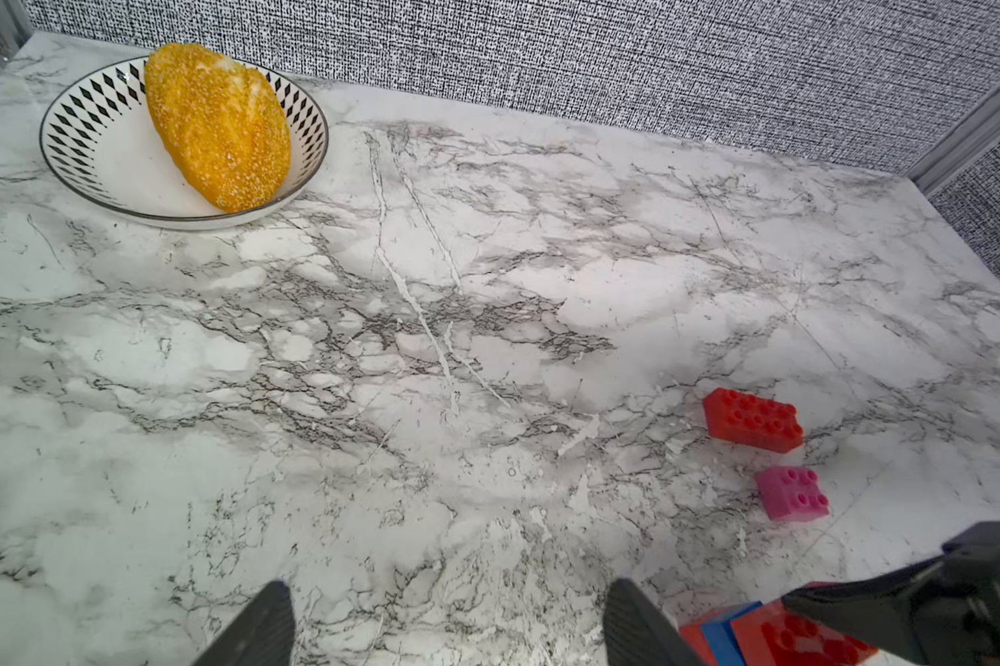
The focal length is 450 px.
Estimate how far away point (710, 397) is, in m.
0.345
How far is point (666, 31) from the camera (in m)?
0.503
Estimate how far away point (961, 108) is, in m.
0.582
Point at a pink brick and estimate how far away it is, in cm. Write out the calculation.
Location: (796, 501)
Edge pixels: (763, 502), (817, 485)
Apparent span = √((817 - 763)² + (502 - 485)²) = 57 px
Real span ≈ 3.8 cm
Distance = focal length · real span / apparent span = 450 · 3.8 / 57 = 30.0 cm
